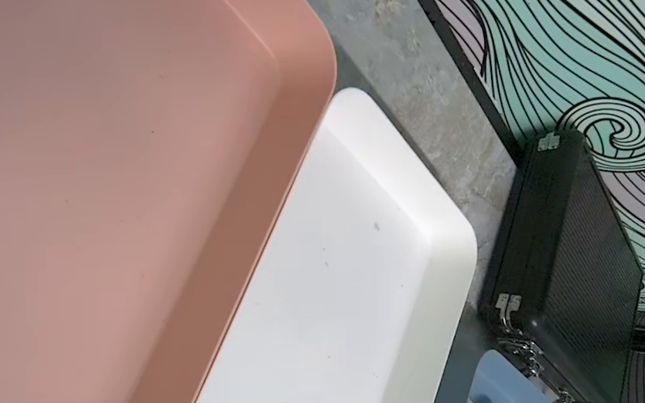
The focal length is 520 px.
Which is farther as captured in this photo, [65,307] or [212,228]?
[212,228]

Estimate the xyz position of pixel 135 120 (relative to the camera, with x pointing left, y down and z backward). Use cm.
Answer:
(8.7, -3.4, -26.9)

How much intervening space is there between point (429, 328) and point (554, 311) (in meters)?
0.145

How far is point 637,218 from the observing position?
602mm

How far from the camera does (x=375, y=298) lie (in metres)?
0.379

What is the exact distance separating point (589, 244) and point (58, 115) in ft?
1.591

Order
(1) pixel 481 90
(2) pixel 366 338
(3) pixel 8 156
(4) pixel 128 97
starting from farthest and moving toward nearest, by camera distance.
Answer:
(1) pixel 481 90, (2) pixel 366 338, (4) pixel 128 97, (3) pixel 8 156

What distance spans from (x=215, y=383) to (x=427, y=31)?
0.304 metres

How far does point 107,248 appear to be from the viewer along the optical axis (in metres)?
0.257

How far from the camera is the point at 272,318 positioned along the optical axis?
316 millimetres

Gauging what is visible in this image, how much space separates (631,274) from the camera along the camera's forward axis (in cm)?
62.5

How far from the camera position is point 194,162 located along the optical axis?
0.942 ft

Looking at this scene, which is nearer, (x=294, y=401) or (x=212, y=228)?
(x=212, y=228)

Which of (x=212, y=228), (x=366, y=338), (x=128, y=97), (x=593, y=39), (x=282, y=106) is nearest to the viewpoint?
(x=128, y=97)

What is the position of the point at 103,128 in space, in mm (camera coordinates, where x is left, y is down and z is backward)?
(98, -29, -259)

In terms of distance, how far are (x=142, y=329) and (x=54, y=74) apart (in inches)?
4.47

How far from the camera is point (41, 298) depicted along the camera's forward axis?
0.238 meters

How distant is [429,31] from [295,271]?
22.7 centimetres

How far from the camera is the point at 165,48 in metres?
0.281

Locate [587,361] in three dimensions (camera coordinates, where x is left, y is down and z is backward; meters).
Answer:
(-0.287, 0.163, -0.511)

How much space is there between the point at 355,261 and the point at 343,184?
51 mm

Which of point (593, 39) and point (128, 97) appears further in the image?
point (593, 39)

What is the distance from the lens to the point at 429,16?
1.485 feet
